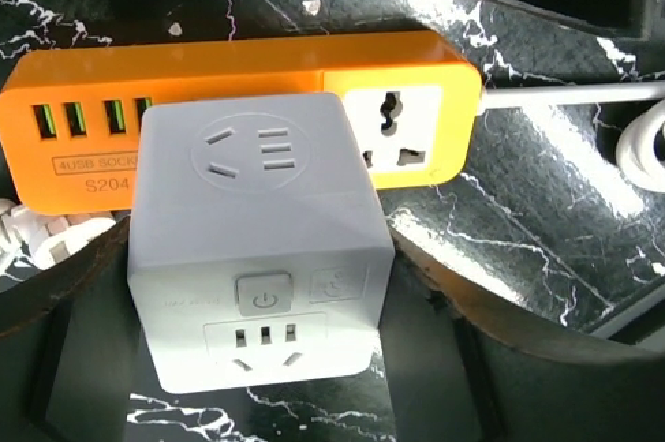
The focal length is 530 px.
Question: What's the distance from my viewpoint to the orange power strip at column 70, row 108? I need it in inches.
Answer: Around 6.6 in.

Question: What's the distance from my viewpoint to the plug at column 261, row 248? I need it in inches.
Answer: Around 4.5 in.

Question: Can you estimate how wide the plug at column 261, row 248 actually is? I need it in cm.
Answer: Looks like 5.6 cm.

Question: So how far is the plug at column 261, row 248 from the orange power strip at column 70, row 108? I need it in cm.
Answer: That's roughly 9.0 cm.

